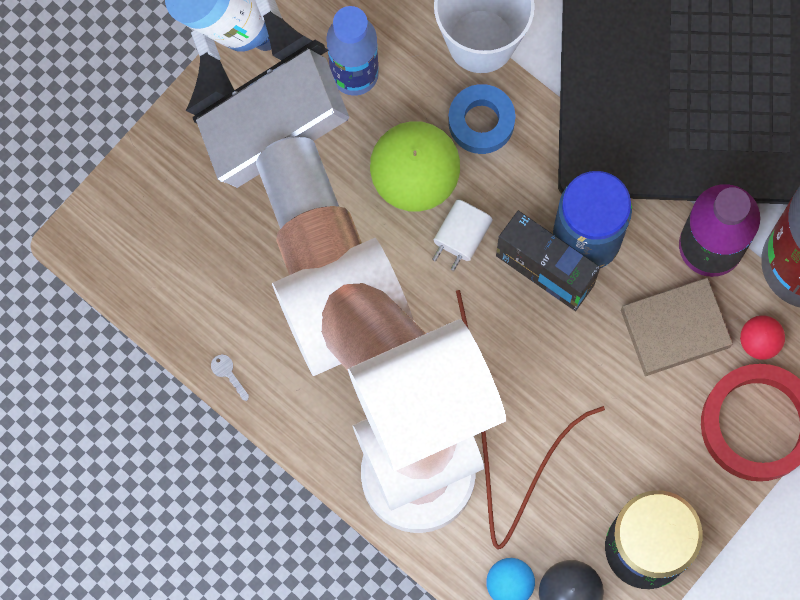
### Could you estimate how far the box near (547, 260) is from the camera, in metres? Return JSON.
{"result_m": 1.97}

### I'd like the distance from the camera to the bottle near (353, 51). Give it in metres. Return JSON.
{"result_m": 1.98}

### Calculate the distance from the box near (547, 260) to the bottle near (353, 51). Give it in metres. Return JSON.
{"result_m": 0.25}

